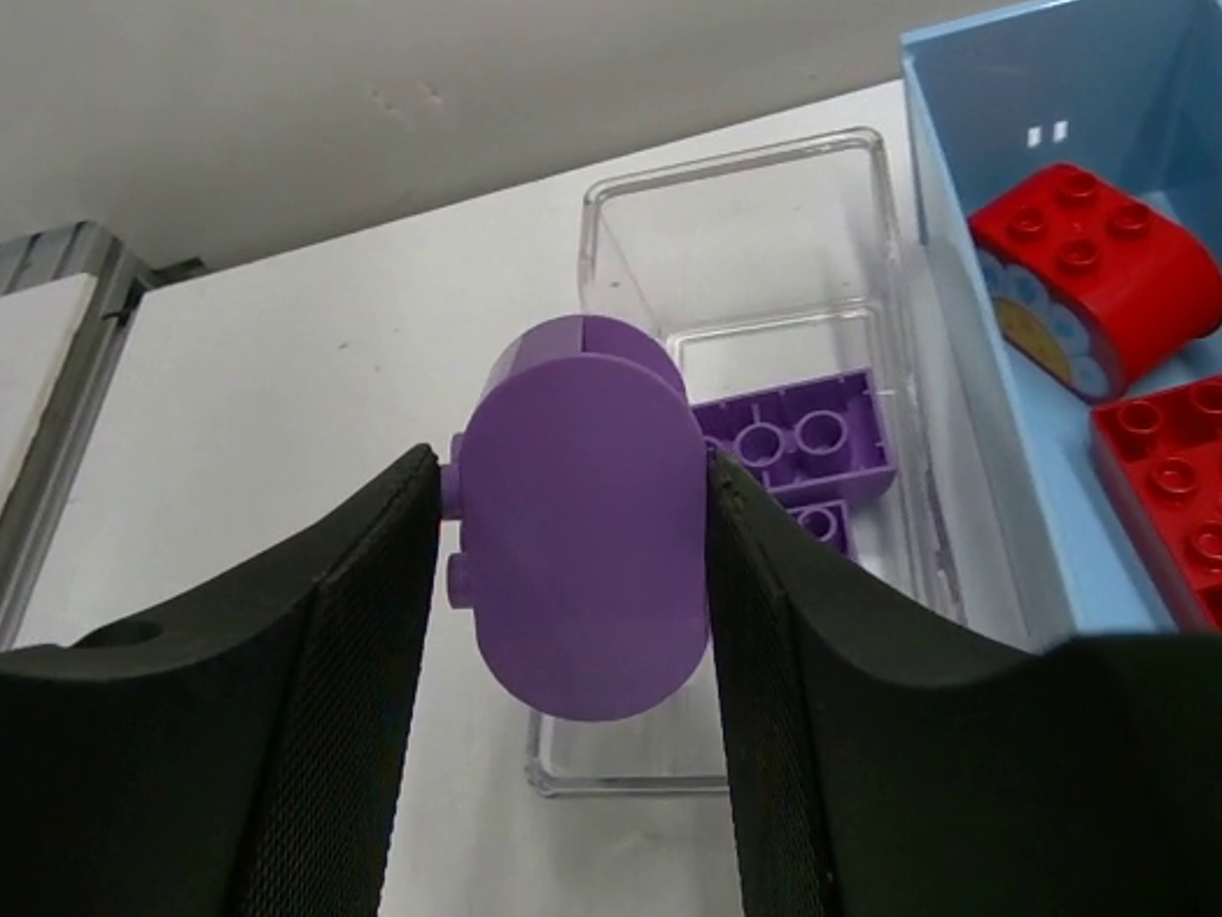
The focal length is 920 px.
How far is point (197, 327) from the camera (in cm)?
39.0
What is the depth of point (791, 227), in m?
0.311
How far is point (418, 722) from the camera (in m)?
0.249
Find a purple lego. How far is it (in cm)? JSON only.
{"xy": [810, 437], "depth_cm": 23.1}
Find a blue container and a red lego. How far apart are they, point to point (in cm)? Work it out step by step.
Blue container: pixel (1136, 78), depth ≈ 24.0 cm
Red lego: pixel (1101, 285), depth ≈ 21.2 cm
Offset across the image ≈ 6.2 cm
Depth offset = 24.0 - 21.2 = 2.8 cm
Total distance = sqrt(offset across the image^2 + depth offset^2) = sqrt(6.2^2 + 2.8^2) = 6.8 cm
